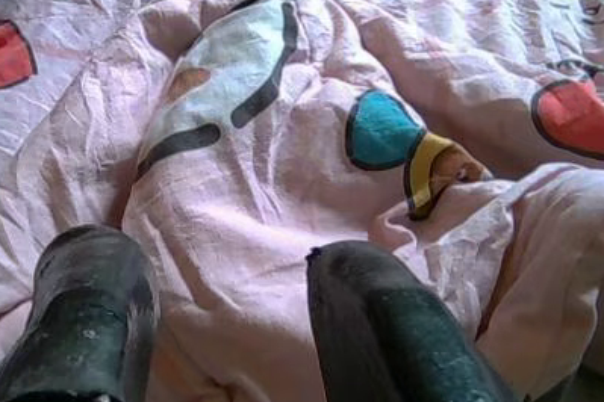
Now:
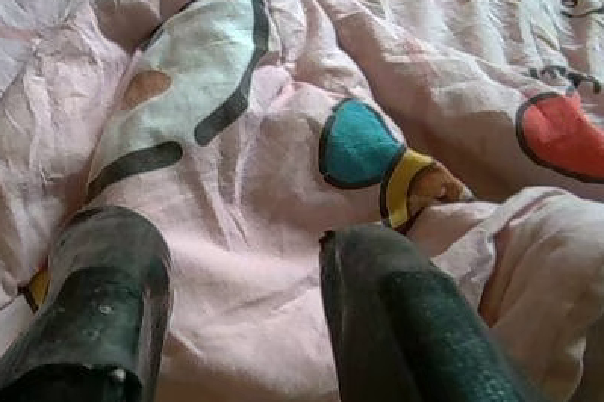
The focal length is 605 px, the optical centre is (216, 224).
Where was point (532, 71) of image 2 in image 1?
[548, 65]
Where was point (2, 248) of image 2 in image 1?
[61, 225]
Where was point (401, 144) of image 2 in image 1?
[421, 128]
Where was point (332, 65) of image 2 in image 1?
[356, 62]
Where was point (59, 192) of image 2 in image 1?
[111, 177]
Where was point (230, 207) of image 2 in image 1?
[264, 186]
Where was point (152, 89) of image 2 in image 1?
[193, 83]
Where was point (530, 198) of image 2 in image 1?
[545, 173]
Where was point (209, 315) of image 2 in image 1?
[245, 275]
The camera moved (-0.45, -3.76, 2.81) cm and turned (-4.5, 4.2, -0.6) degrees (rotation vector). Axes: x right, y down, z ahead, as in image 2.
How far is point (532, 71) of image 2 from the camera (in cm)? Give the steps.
In image 1: (548, 65)
Lens distortion: small
With the camera's turn undone = (548, 65) rotated by (4.5, -4.2, 0.6) degrees = (501, 23)
Disparity in y = 23 - 71 = -48 px
Pixels from centre = 23 - 224 = -201 px
Depth = (focal length * move down - pixels from centre * move ahead) / disparity = (605 * (-3.76) - (-201) * 2.81) / (-48) = (-2274.8 - (-564.81)) / (-48) = -1709.99 / (-48) = 35.6 cm
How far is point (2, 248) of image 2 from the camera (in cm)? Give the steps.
In image 1: (61, 225)
Lens distortion: small
With the camera's turn undone = (61, 225) rotated by (4.5, -4.2, 0.6) degrees = (12, 175)
Disparity in y = 175 - 248 = -73 px
Pixels from centre = 175 - 224 = -49 px
Depth = (focal length * move down - pixels from centre * move ahead) / disparity = (605 * (-3.76) - (-49) * 2.81) / (-73) = (-2274.8 - (-137.69)) / (-73) = -2137.11 / (-73) = 29.3 cm
